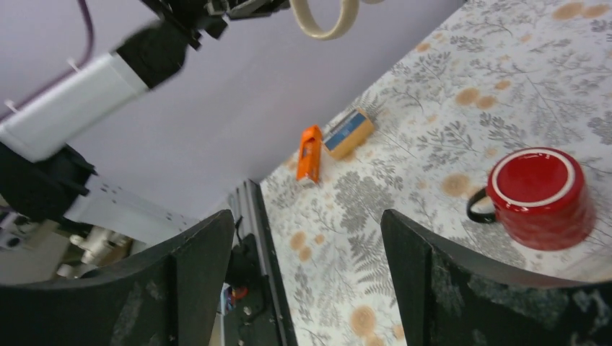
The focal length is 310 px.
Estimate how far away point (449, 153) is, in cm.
49.7
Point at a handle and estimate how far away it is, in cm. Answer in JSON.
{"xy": [483, 218], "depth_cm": 39.5}
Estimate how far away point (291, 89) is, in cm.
76.3
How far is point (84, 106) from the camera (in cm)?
36.1
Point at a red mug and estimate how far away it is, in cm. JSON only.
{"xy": [536, 189], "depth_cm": 30.5}
